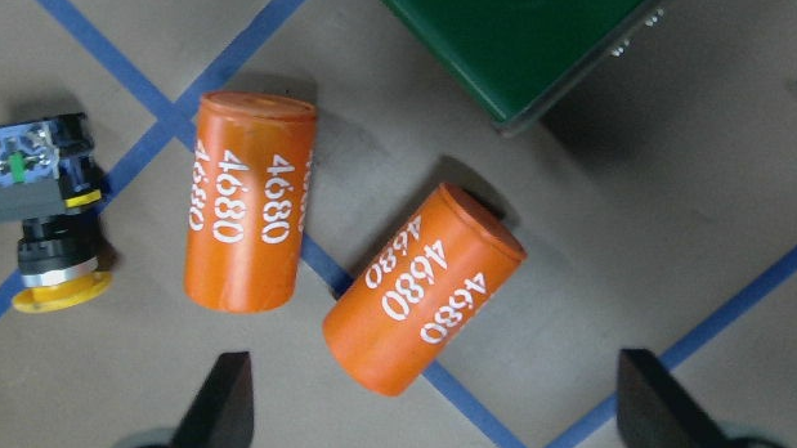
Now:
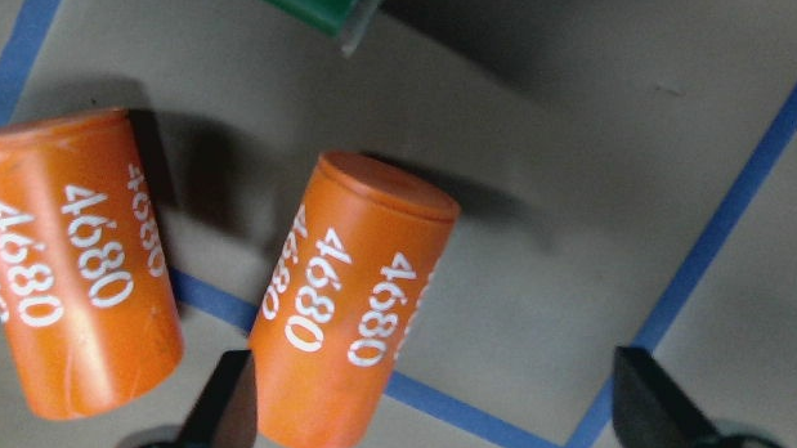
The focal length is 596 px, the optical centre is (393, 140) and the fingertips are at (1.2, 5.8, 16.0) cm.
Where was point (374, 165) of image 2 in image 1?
[473, 202]
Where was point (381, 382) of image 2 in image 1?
[430, 359]
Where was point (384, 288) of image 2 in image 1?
[462, 293]
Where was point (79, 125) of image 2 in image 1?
[295, 115]
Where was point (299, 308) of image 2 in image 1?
[397, 287]
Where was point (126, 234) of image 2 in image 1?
[295, 198]
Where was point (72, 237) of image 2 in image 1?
[267, 190]
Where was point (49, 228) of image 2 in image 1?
[255, 179]
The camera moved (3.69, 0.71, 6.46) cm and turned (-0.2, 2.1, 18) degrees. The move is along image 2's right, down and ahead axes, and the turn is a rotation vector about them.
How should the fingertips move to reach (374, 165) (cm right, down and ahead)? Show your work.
Same point in image 1: (473, 202)
Lens distortion: small
With the camera's turn undone = (473, 202) rotated by (0.2, -2.1, -18) degrees = (466, 175)
Shift in x = 466 - 374 = 92 px
Pixels from centre = 466 - 393 = 73 px
Depth = (focal length × move right - pixels from centre × move ahead) / shift = (596 × 3.69 - 73 × 6.46) / 92 = (2199.24 - 471.58) / 92 = 1727.66 / 92 = 18.8 cm
Right of the camera = (x - centre x) × depth / focal length = (374 - 393) × 18.8 / 596 = -0.6 cm
Down from the camera = (y - centre y) × depth / focal length = (165 - 140) × 18.8 / 596 = 0.8 cm
From the fingertips = (right, down, depth) - fingertips = (-0.6, 0.8, 18.8) - (1.2, 5.8, 16.0) = (-1.8, -5.0, 2.8) cm
Between the fingers? no
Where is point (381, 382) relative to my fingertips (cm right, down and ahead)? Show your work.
Same point in image 1: (430, 359)
Lens distortion: small
With the camera's turn undone = (430, 359) rotated by (0.2, -2.1, -18) degrees = (474, 337)
Shift in x = 474 - 381 = 93 px
Pixels from centre = 474 - 393 = 81 px
Depth = (focal length × move right - pixels from centre × move ahead) / shift = (596 × 3.69 - 81 × 6.46) / 93 = (2199.24 - 523.26) / 93 = 1675.98 / 93 = 18.0 cm
Right of the camera = (x - centre x) × depth / focal length = (381 - 393) × 18.0 / 596 = -0.4 cm
Down from the camera = (y - centre y) × depth / focal length = (382 - 140) × 18.0 / 596 = 7.3 cm
From the fingertips = (right, down, depth) - fingertips = (-0.4, 7.3, 18.0) - (1.2, 5.8, 16.0) = (-1.6, 1.5, 2.0) cm
Between the fingers? no
